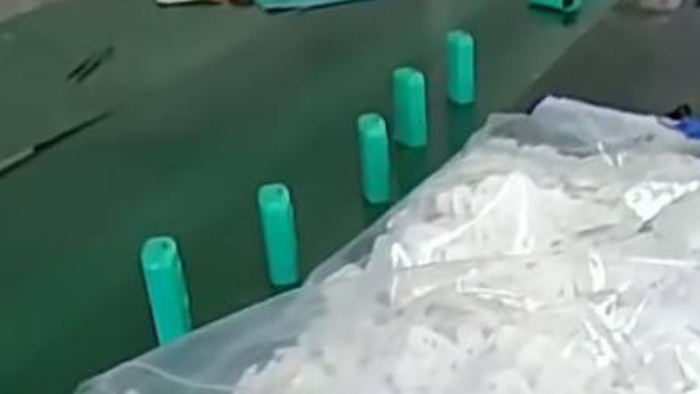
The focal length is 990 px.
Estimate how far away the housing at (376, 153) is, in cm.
80.9
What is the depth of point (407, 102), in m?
0.90
